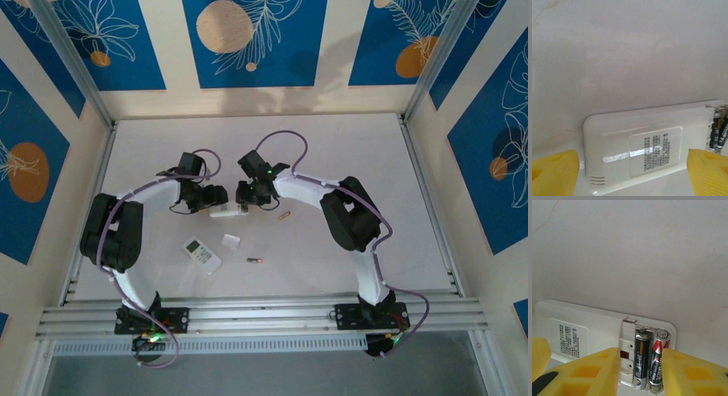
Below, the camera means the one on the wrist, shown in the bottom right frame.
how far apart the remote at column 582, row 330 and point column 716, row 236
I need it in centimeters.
11.2 cm
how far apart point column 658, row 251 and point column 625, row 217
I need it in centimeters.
3.5 cm
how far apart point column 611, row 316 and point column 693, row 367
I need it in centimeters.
6.8 cm
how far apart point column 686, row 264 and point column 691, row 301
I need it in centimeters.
2.4 cm
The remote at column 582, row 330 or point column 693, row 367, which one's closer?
Point column 693, row 367
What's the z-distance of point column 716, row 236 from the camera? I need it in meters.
0.091 m
